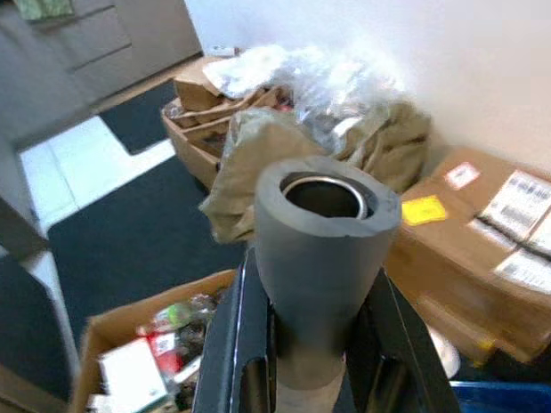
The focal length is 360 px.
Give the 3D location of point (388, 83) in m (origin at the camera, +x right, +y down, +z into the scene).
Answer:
(0.302, -0.330, 0.956)

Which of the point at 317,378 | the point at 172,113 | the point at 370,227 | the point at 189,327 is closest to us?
the point at 370,227

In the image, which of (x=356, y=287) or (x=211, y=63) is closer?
(x=356, y=287)

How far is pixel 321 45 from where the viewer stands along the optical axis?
1.105 meters

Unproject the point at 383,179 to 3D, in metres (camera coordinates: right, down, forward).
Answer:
(0.261, -0.066, 0.873)

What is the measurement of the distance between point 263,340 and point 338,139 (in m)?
0.839

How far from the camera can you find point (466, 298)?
753 millimetres

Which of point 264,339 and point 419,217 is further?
point 419,217

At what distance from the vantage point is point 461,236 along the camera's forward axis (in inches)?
29.70

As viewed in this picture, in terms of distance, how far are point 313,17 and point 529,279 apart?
88.5 centimetres

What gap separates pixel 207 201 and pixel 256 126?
0.725 ft

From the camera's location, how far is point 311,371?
0.086 m

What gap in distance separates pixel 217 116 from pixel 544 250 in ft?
3.033

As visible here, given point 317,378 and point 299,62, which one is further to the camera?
point 299,62

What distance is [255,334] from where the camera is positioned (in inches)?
2.71

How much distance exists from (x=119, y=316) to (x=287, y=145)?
631 millimetres

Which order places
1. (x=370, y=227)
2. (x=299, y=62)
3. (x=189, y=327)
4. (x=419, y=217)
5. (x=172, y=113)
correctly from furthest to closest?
(x=172, y=113), (x=299, y=62), (x=189, y=327), (x=419, y=217), (x=370, y=227)

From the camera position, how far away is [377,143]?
826 mm

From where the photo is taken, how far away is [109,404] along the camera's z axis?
84.0cm

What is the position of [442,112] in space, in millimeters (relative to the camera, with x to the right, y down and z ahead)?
(423, -238, 903)

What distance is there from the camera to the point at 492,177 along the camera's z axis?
830 millimetres

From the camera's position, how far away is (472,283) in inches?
28.00

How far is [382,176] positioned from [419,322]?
82.9 centimetres
